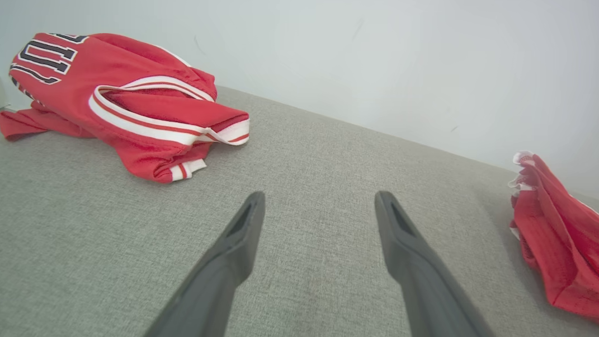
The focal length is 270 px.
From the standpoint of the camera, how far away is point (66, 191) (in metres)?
0.217

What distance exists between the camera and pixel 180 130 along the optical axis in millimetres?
236

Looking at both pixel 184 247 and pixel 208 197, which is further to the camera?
pixel 208 197

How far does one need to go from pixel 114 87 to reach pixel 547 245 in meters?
0.415

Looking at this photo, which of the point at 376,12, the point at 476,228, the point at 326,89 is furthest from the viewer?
the point at 326,89

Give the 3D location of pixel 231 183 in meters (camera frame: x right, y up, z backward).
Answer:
(-0.062, -0.014, -0.252)

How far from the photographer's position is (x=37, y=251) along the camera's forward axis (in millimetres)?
175

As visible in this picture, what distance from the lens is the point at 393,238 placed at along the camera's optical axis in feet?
0.265

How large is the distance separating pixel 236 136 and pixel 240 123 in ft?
0.047

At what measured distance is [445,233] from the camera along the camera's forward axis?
246 millimetres

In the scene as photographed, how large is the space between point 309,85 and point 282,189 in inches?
16.12

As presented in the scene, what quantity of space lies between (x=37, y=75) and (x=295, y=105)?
444mm

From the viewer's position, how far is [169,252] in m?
0.188

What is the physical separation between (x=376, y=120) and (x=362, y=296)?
497mm

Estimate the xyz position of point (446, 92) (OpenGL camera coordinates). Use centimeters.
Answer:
(31.0, 16.2, -56.4)

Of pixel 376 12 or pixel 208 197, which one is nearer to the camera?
pixel 208 197

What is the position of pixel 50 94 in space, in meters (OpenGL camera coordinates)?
(-0.223, 0.066, -0.250)

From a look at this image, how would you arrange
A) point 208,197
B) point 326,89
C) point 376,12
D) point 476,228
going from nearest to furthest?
point 208,197 → point 476,228 → point 376,12 → point 326,89

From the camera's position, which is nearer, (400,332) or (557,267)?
(400,332)

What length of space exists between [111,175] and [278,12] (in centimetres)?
46.7

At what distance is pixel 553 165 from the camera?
1.900 feet

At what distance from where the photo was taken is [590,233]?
19.1 centimetres

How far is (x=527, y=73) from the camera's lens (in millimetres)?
515
